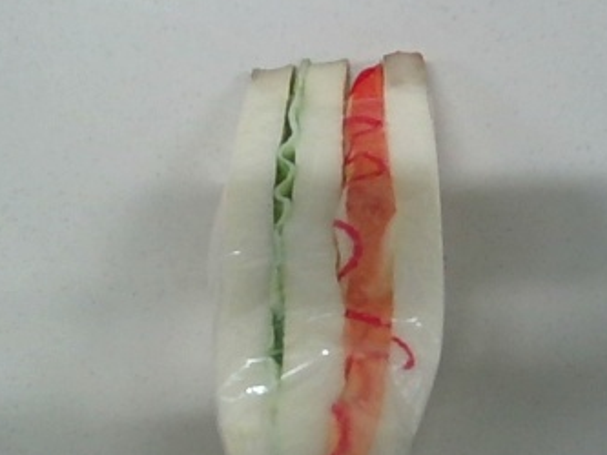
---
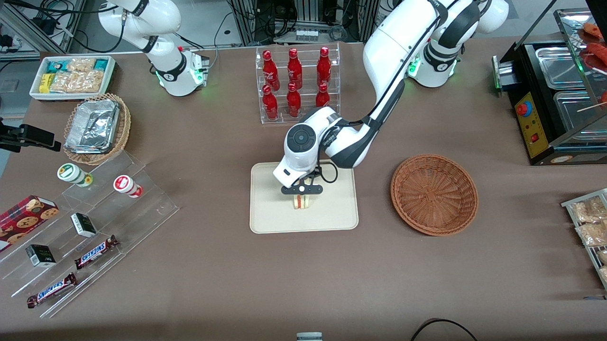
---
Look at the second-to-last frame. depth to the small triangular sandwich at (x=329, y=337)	5.3 inches.
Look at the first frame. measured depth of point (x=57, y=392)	8.8 inches.
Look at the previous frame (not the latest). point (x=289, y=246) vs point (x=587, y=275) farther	Point (x=587, y=275).
